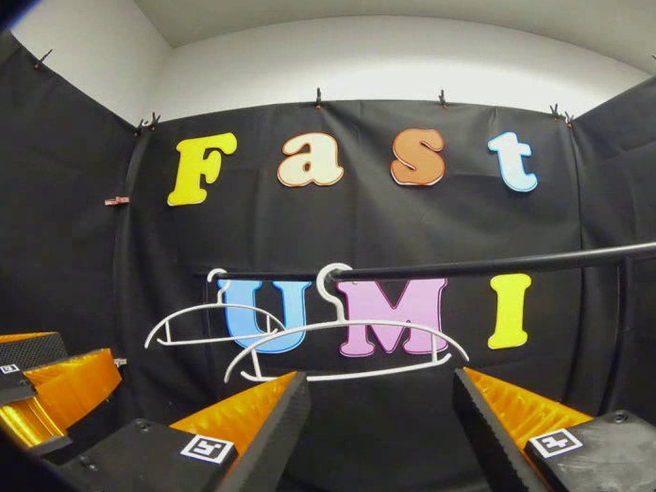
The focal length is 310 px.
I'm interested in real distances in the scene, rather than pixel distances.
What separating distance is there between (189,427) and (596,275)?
1320 mm

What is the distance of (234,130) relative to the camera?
110.0 cm

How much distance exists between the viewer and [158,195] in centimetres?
105.1

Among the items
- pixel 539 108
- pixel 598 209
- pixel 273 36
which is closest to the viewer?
pixel 598 209

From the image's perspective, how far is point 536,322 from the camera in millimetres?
874

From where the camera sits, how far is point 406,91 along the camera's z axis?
3.686 ft

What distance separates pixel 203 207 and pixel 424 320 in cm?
89.3

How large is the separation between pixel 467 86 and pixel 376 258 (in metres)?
1.009

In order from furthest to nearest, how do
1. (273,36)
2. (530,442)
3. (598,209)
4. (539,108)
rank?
(273,36) → (539,108) → (598,209) → (530,442)

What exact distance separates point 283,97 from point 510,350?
1552 mm

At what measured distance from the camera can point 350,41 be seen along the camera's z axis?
154.2cm

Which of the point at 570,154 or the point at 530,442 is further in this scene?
the point at 570,154

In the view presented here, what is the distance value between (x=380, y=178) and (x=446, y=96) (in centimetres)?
57.8

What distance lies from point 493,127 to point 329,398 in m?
1.325

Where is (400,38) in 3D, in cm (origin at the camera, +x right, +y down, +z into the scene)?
(40.4, -152.9, 149.3)

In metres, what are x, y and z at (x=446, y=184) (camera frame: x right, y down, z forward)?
(0.418, -0.248, 0.998)

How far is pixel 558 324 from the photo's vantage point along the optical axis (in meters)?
0.861

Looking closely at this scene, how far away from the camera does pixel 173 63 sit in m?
1.519

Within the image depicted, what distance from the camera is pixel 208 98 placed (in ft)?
4.631

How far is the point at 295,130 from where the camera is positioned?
1.088 metres

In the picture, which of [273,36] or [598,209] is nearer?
[598,209]

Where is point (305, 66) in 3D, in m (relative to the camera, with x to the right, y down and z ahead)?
(-0.181, -1.194, 1.510)
